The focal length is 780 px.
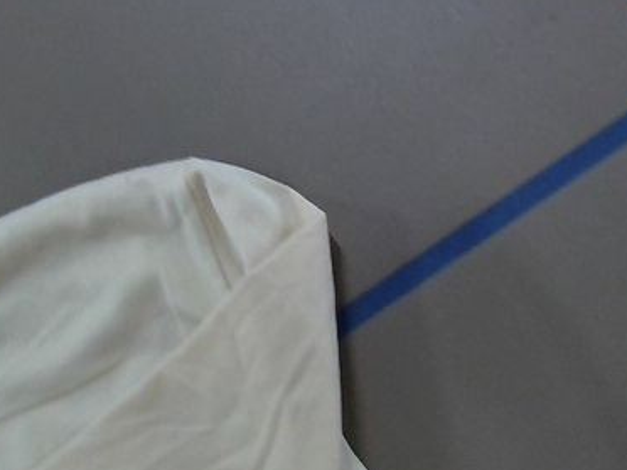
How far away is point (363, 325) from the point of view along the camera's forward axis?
0.305 m

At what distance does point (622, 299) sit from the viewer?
0.282m

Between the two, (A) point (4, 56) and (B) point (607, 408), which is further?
(A) point (4, 56)

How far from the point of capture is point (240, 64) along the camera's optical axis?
330 millimetres

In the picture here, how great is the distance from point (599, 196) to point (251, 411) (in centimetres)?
15.7

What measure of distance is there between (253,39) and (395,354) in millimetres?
143

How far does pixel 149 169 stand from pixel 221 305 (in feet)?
0.214

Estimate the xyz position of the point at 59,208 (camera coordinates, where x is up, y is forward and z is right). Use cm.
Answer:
(1.1, 34.0, -10.6)

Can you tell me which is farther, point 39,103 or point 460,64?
point 39,103

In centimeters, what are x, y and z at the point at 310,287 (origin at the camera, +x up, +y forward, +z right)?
(-2.0, 30.1, -0.1)

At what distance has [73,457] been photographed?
319 millimetres

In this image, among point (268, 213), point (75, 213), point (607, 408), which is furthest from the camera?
point (75, 213)

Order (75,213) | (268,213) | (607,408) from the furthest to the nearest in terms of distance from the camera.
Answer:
(75,213) > (268,213) > (607,408)

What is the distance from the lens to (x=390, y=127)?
312mm

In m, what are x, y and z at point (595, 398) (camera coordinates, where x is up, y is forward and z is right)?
(-0.061, 0.280, 0.105)

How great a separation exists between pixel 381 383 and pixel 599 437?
0.083 metres

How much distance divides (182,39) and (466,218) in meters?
0.142

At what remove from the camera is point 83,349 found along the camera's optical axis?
327 millimetres

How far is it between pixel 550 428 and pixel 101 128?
0.725 feet

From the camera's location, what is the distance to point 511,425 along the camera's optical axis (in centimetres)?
28.6

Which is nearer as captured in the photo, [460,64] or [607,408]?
[607,408]

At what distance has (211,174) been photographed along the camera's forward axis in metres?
0.314

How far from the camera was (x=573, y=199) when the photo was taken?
11.45 inches
